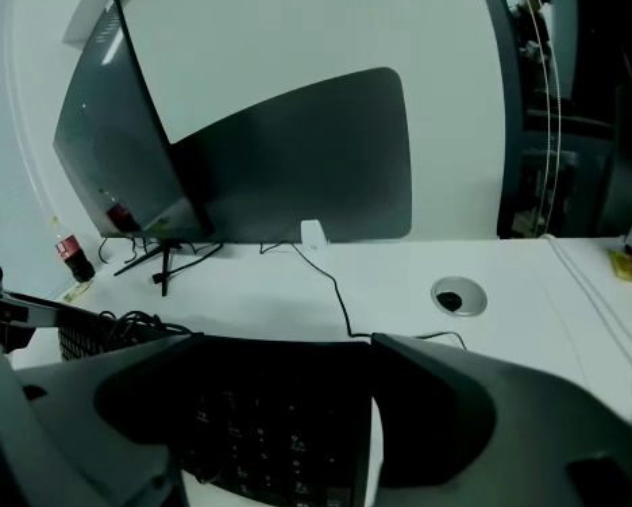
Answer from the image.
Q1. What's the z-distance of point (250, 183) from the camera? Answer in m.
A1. 0.329 meters

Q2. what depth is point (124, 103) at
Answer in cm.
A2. 15.6 centimeters

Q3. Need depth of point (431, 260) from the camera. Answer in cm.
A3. 29.1 centimeters

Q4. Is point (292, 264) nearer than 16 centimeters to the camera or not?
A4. no

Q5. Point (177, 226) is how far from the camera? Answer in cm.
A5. 28.4 centimeters

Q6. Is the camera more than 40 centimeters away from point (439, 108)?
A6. no

